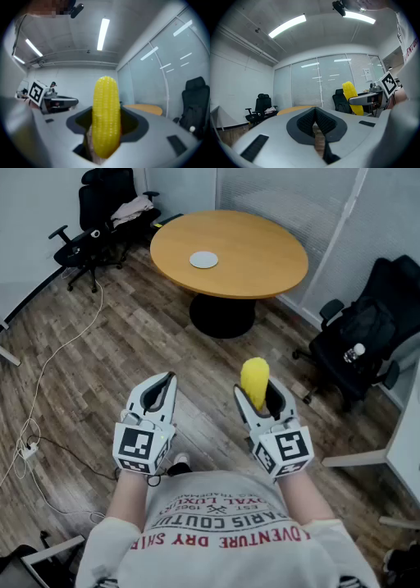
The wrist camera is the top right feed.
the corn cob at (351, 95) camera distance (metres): 0.16
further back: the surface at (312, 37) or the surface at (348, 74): surface at (312, 37)
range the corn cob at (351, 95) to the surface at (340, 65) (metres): 1.61
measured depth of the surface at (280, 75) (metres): 1.96
